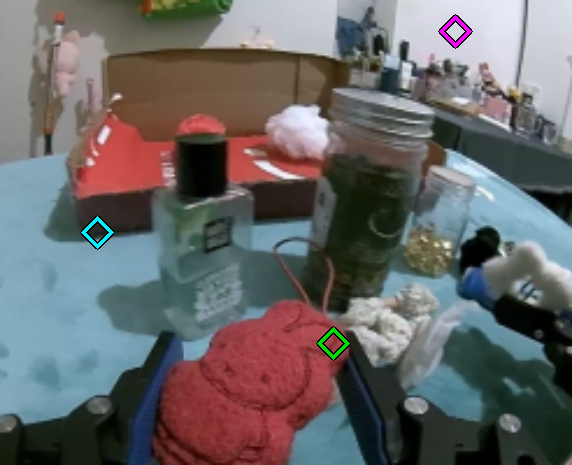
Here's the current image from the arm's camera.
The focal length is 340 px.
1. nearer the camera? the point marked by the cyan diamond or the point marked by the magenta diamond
the point marked by the cyan diamond
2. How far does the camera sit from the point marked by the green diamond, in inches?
approx. 3.8 inches
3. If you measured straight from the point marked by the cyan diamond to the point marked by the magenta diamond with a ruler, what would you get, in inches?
approx. 72.1 inches
